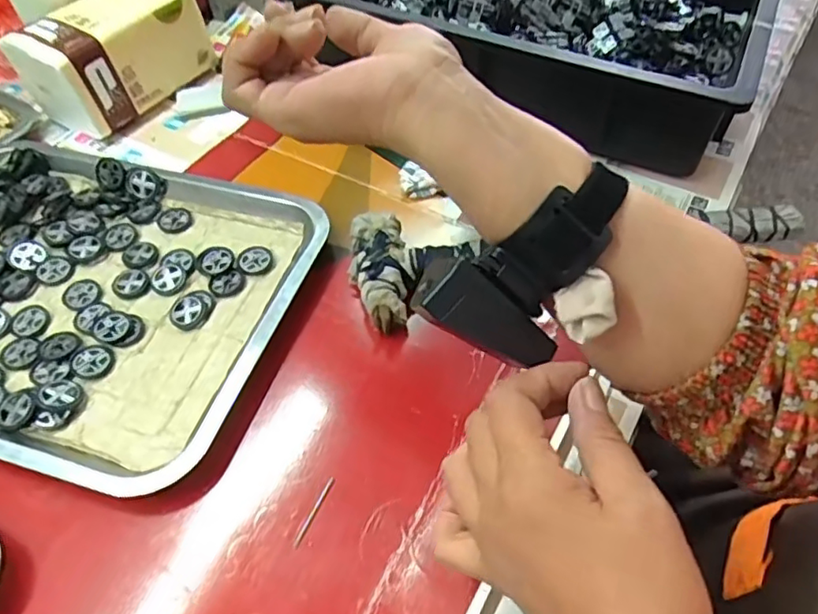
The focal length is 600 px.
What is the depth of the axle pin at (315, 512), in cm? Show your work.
Edges: (332, 477), (294, 547)
Real size: about 4.8 cm
Size in the image = sqrt((332 - 294)^2 + (547 - 477)^2) = 80 px
Distance from the camera = focal length * real size / size in the image = 600 * 4.8 / 80 = 36.0 cm
